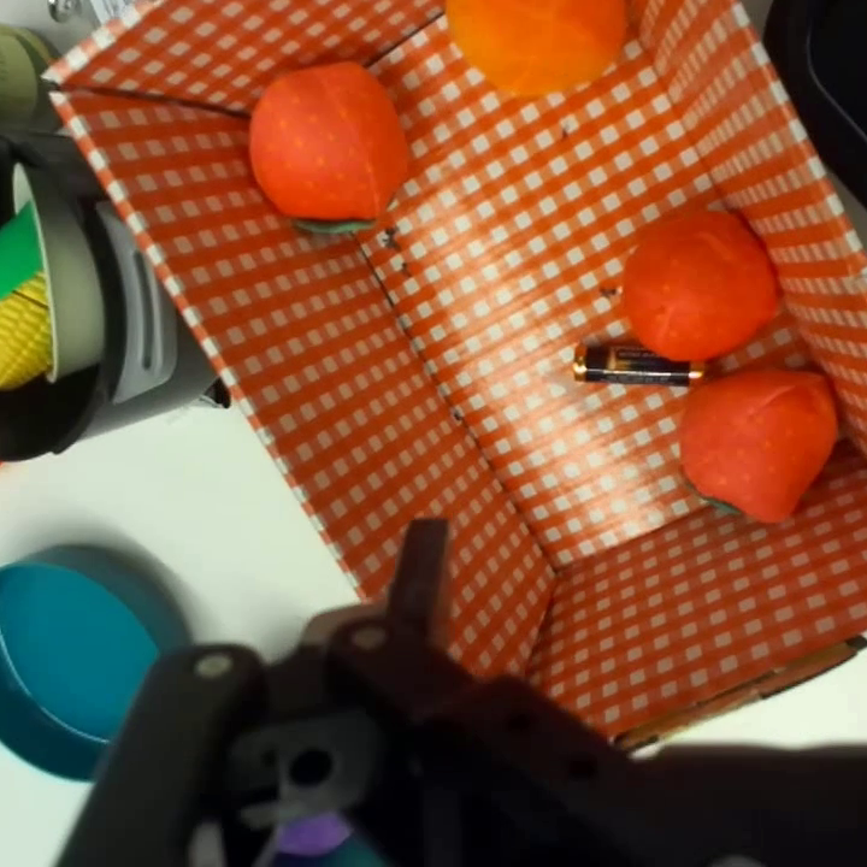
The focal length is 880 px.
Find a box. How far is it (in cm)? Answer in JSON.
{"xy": [390, 335], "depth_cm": 34.8}
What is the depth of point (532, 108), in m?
0.323
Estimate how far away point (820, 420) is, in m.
0.296
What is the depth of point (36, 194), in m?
0.294
